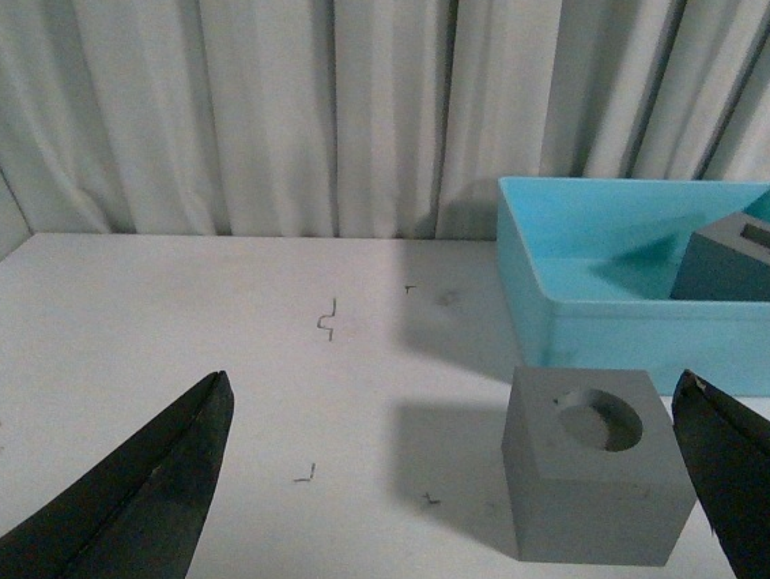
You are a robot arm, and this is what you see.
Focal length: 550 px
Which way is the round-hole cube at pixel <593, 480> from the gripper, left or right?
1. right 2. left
1.
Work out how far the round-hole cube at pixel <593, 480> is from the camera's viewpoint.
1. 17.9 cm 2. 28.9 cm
2.
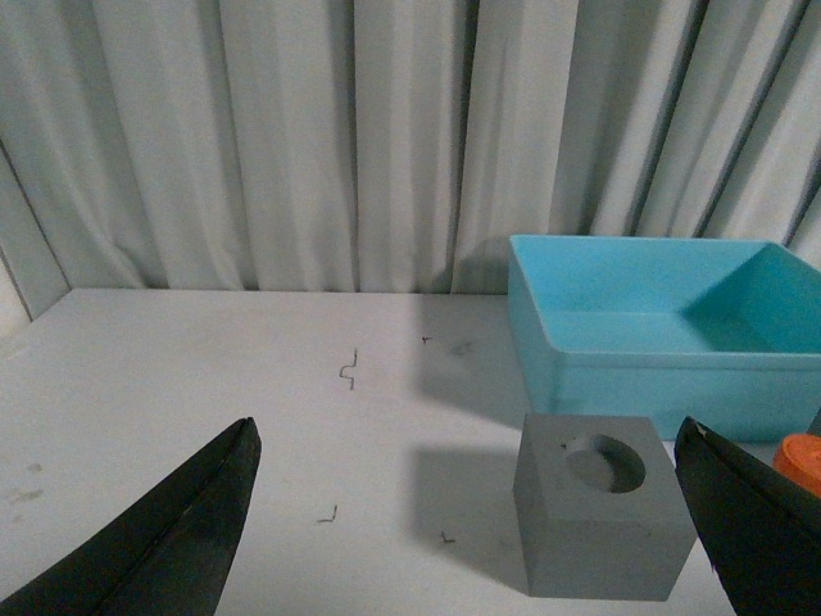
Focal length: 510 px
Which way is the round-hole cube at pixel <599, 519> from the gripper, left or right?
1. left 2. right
2.
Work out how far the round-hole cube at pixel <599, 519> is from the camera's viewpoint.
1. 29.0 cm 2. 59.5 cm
1.
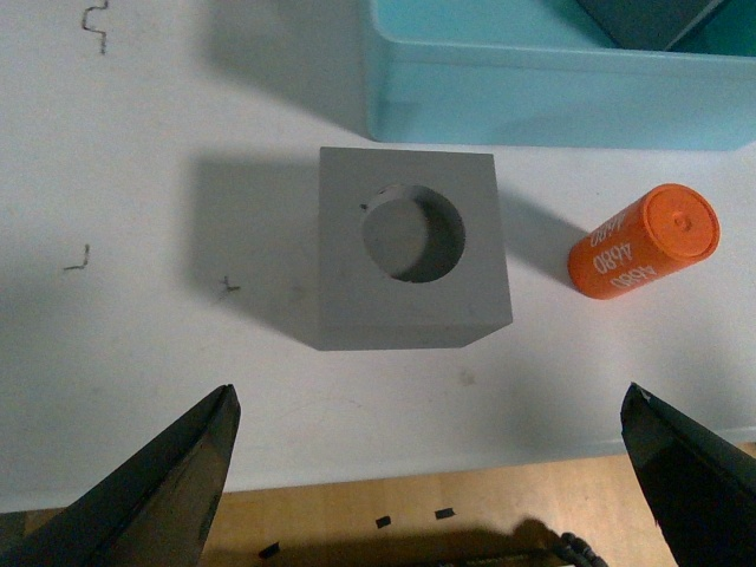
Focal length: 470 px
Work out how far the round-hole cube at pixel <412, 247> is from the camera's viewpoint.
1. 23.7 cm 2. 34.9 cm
1.
